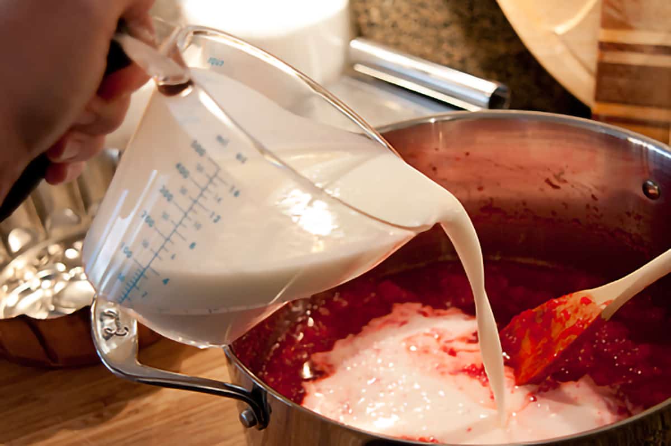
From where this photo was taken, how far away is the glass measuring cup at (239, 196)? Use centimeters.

50.2

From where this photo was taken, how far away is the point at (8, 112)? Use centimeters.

53.4

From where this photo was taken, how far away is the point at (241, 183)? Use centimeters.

50.2

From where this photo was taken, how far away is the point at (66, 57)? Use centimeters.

54.3

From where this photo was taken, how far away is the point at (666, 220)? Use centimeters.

74.1

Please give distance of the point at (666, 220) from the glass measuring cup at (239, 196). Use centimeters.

35.6

